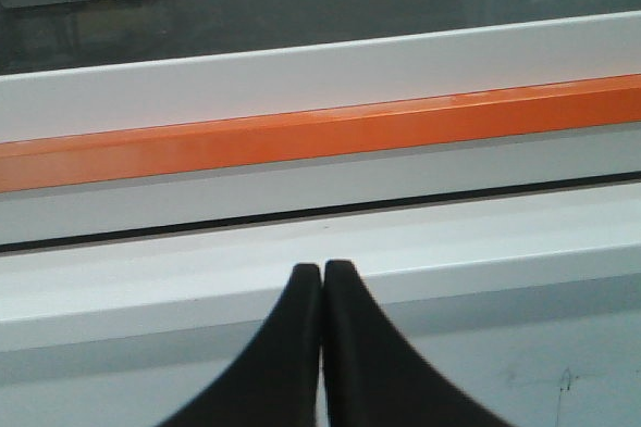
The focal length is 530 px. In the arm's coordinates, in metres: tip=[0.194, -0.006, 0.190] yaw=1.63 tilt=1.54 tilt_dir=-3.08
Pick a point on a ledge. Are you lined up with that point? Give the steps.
Ledge: at (509, 236)
Where the gripper would land if lowered straight down: (335, 412)
Error right in the image ≈ 0.100 m
Error up in the image ≈ 0.156 m
Image right, in the arm's axes = (cos(yaw), sin(yaw)) = (cos(1.63), sin(1.63)) = (-0.059, 0.998)
Image up, in the arm's axes = (-sin(yaw), cos(yaw)) = (-0.998, -0.059)
Move = error right × image right + error up × image up = 0.100 × (-0.059, 0.998) + 0.156 × (-0.998, -0.059) = (-0.162, 0.091) m
New position = tip + move = (0.194, -0.006) + (-0.162, 0.091) = (0.032, 0.085) m
Distance to move = √((-0.162)² + 0.091²) = 0.186 m
Lined up (within 0.02 m)? 0.186 ≥ 0.02, so no
